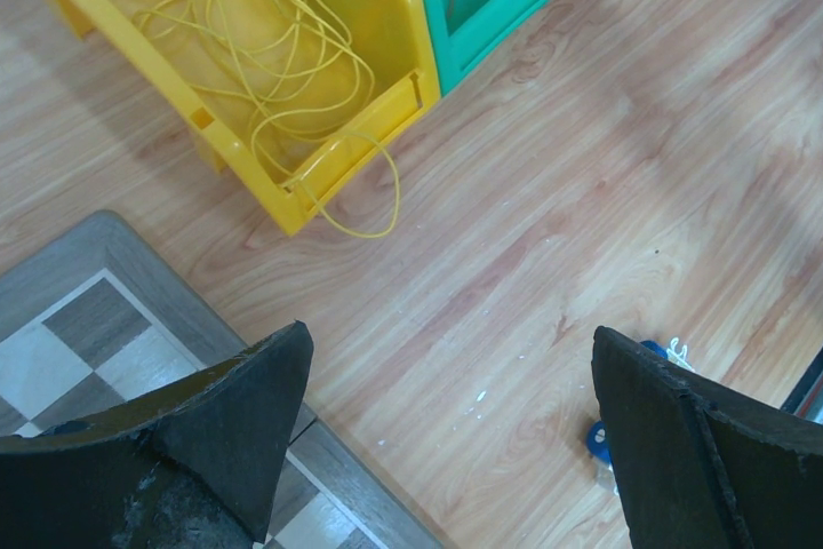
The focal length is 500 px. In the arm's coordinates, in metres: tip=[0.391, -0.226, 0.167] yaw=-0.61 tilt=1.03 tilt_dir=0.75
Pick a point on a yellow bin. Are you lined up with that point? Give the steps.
Yellow bin: at (385, 23)
Going straight down, the gripper lands at: (361, 333)
Gap right in the image ≈ -0.003 m
Gap up in the image ≈ 0.158 m
Image right, in the arm's axes = (cos(yaw), sin(yaw)) = (cos(-0.61), sin(-0.61)) = (0.820, -0.573)
Image up, in the arm's axes = (-sin(yaw), cos(yaw)) = (0.573, 0.820)
Move = gap right × image right + gap up × image up = -0.003 × (0.820, -0.573) + 0.158 × (0.573, 0.820) = (0.088, 0.131) m
Target = tip + move = (0.391, -0.226) + (0.088, 0.131) = (0.479, -0.095) m
Length of the move = √(0.088² + 0.131²) = 0.158 m
Lined up (within 0.02 m)? 0.158 ≥ 0.02, so no
